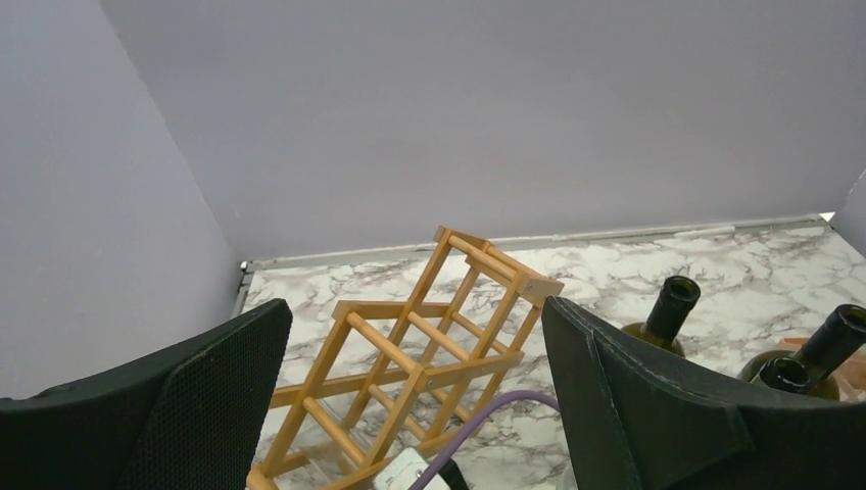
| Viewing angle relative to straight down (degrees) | 47° |
